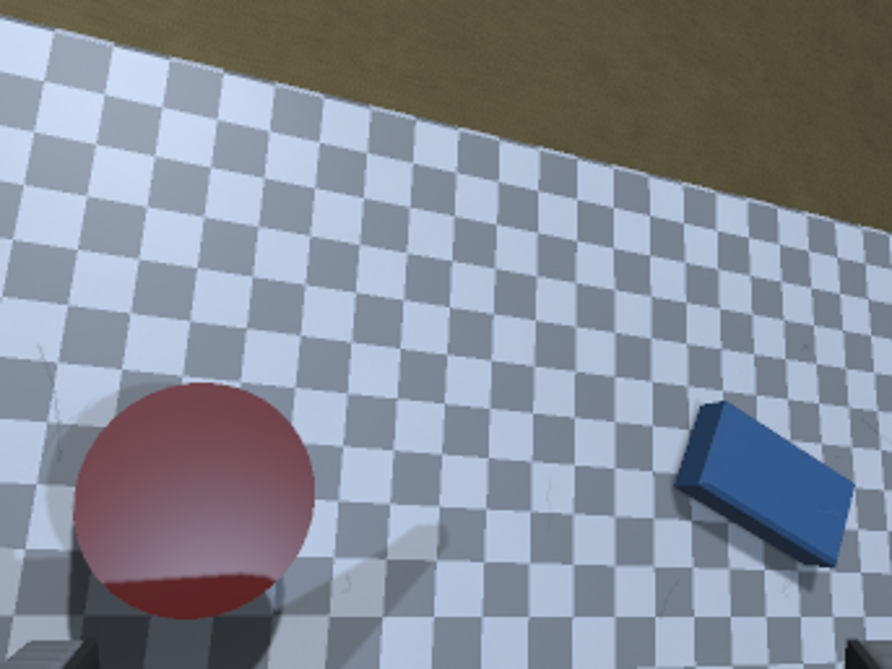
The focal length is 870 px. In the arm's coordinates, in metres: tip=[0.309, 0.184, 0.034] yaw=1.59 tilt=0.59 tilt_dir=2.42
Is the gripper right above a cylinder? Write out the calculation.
Cylinder: pixel (193, 501)
Where the gripper would land: (289, 595)
Offset right in the image ≈ -0.025 m
Offset up in the image ≈ 0.018 m
Image right, in the arm's axes = (cos(yaw), sin(yaw)) = (cos(1.59), sin(1.59)) = (-0.019, 1.000)
Image up, in the arm's axes = (-sin(yaw), cos(yaw)) = (-1.000, -0.019)
Move = offset right · image right + offset up · image up = -0.025 · (-0.019, 1.000) + 0.018 · (-1.000, -0.019) = (-0.018, -0.025) m
Target = tip + move = (0.309, 0.184) + (-0.018, -0.025) = (0.291, 0.159) m
Length of the move = √((-0.018)² + (-0.025)²) = 0.031 m
Lined up (within 0.02 m)? 0.031 ≥ 0.02, so no
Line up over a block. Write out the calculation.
Block: pixel (765, 485)
Where the gripper would land: (289, 595)
Offset right in the image ≈ 0.120 m
Offset up in the image ≈ 0.026 m
Image right, in the arm's axes = (cos(yaw), sin(yaw)) = (cos(1.59), sin(1.59)) = (-0.019, 1.000)
Image up, in the arm's axes = (-sin(yaw), cos(yaw)) = (-1.000, -0.019)
Move = offset right · image right + offset up · image up = 0.120 · (-0.019, 1.000) + 0.026 · (-1.000, -0.019) = (-0.028, 0.120) m
Target = tip + move = (0.309, 0.184) + (-0.028, 0.120) = (0.281, 0.304) m
Length of the move = √((-0.028)² + 0.120²) = 0.123 m
Lined up already (within 0.02 m)? 0.123 ≥ 0.02, so no
